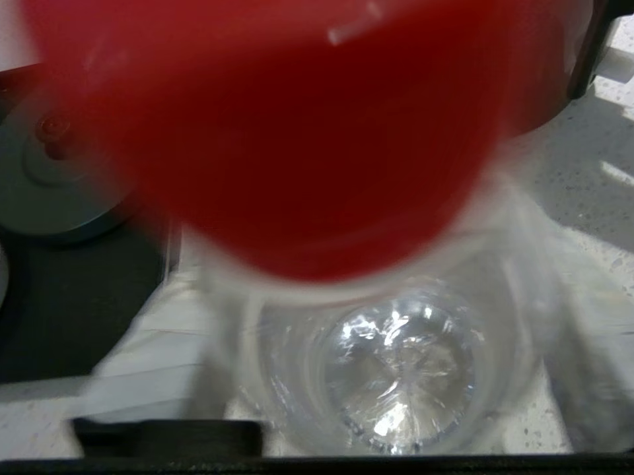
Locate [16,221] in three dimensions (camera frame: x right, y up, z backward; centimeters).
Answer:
(-18.1, 1.0, -26.8)

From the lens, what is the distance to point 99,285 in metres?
0.257

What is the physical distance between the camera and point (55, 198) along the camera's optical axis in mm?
265

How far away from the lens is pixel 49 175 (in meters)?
0.272

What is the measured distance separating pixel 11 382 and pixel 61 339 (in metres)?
0.036

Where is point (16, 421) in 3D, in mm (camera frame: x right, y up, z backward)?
(-162, -100, -238)

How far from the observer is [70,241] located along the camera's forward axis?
0.867ft

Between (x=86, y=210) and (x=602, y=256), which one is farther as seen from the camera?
(x=86, y=210)

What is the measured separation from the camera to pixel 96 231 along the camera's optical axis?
0.858ft

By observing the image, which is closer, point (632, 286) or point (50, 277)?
point (632, 286)

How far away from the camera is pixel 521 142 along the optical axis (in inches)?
9.12

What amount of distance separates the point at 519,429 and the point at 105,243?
0.797ft

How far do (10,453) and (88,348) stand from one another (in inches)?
2.55

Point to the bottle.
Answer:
[397,369]

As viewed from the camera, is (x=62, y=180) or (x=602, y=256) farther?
(x=62, y=180)

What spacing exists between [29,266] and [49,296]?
1.12 inches

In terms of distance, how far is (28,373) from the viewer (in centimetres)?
24.5

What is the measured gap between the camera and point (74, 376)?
23.9cm
